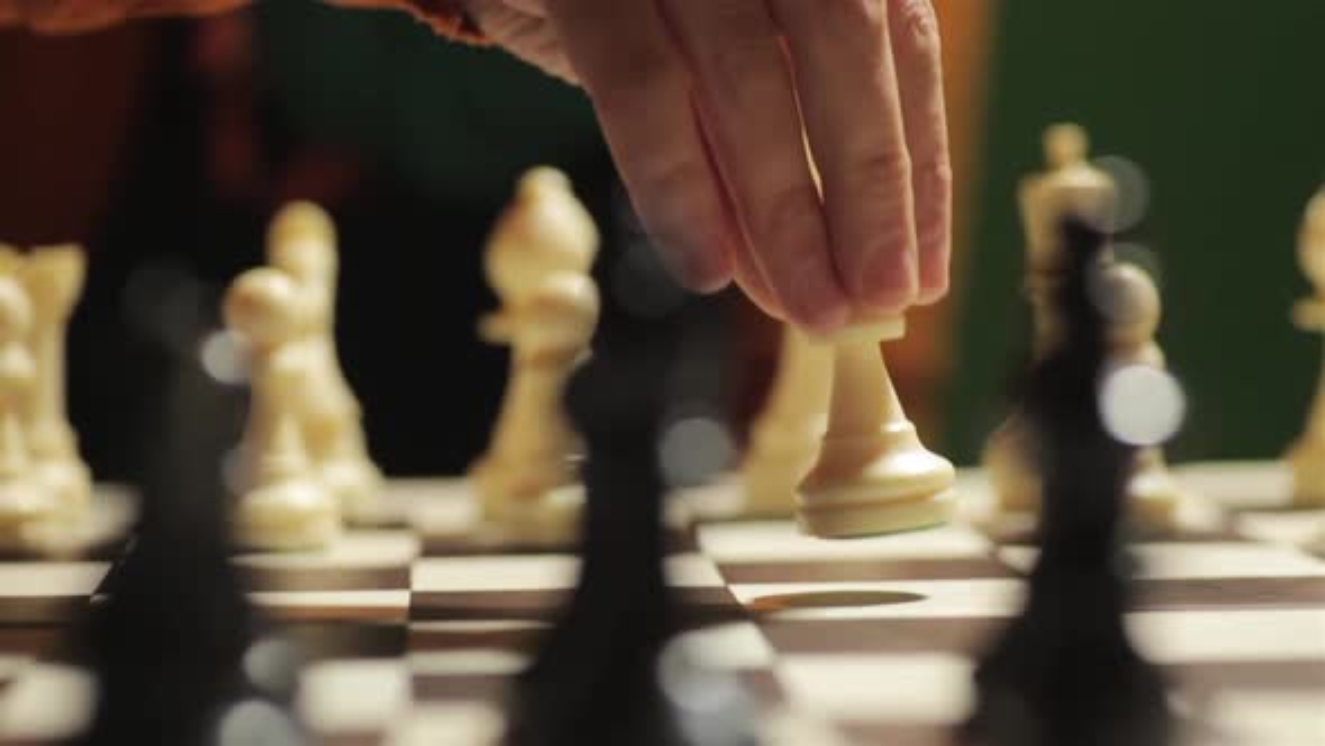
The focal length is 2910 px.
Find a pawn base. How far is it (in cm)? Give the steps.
Pixel: (876, 486)
Edges: (798, 499), (955, 472)
Span in pixels = √((955 − 798)² + (499 − 472)²) = 159 px
Actual span ≈ 3.0 cm
Depth = focal length × actual span / span in pixels = 2910 × 3.0 / 159 = 54.9 cm
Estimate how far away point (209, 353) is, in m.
0.459
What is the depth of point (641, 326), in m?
0.446
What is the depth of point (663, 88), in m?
0.524
